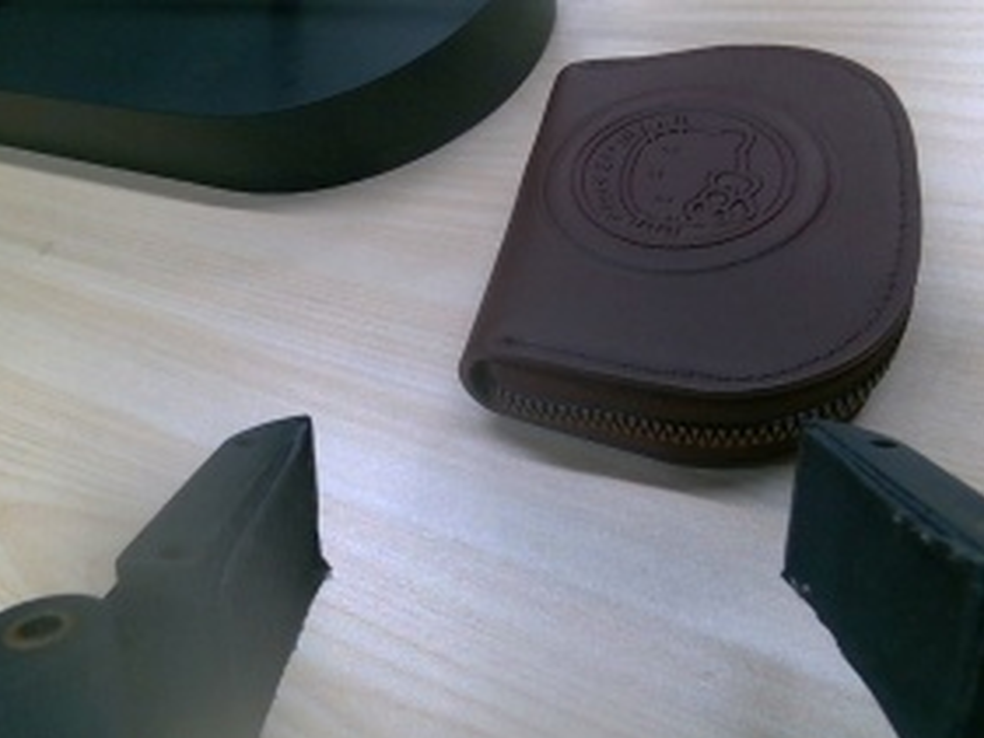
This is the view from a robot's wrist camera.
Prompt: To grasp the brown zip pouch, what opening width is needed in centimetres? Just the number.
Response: 8.6

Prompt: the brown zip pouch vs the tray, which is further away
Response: tray

